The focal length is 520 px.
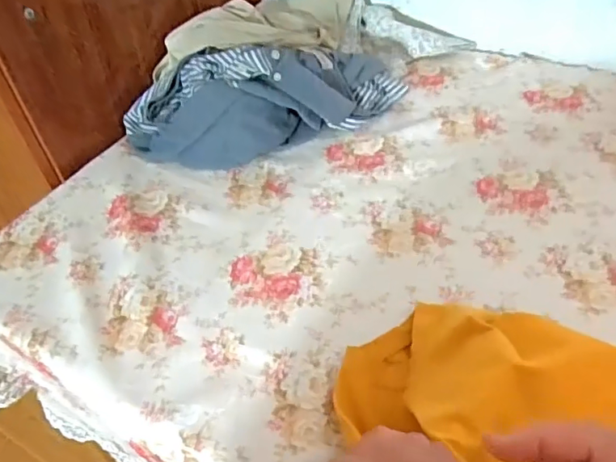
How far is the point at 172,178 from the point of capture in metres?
0.632

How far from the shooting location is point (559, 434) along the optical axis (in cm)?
24.0

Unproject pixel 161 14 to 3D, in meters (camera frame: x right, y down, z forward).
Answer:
(-0.201, -0.298, 0.714)

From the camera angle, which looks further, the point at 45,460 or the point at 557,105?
the point at 45,460

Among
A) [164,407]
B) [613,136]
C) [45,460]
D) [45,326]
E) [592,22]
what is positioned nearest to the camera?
[164,407]

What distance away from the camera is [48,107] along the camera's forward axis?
618 mm

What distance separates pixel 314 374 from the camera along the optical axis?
431mm

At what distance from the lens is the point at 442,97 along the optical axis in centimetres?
70.7

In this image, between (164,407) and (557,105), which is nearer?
(164,407)

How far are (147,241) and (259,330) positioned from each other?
0.575 feet

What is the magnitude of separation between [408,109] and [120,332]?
17.62 inches

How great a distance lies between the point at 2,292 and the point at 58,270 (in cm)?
5.4

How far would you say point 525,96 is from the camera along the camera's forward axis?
2.250ft

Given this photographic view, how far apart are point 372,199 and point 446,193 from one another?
0.266ft

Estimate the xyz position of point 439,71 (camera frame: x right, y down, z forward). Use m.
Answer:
(0.191, -0.232, 0.755)

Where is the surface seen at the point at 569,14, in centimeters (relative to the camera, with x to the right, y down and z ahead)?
(36.7, -30.5, 73.0)

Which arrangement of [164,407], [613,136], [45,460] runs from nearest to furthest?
[164,407], [613,136], [45,460]

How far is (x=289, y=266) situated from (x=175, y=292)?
0.114 metres

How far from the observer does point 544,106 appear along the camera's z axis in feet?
2.186

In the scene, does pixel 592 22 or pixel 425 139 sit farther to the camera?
pixel 592 22

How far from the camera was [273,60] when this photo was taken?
610 millimetres

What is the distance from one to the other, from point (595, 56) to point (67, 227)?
73.0 centimetres

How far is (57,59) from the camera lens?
605mm
